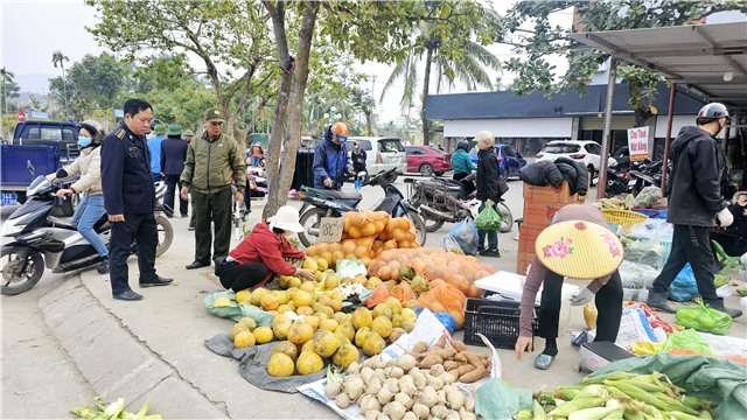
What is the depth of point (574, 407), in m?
2.73
